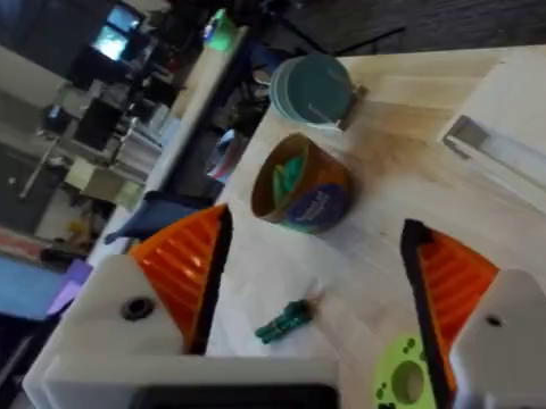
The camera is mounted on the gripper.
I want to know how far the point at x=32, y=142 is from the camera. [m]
6.159 m
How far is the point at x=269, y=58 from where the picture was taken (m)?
2.414 m
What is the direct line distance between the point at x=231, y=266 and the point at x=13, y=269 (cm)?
286.6 cm
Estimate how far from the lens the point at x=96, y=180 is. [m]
2.617 m
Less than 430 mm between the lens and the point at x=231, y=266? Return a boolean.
False
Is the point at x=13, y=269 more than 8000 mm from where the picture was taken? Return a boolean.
False
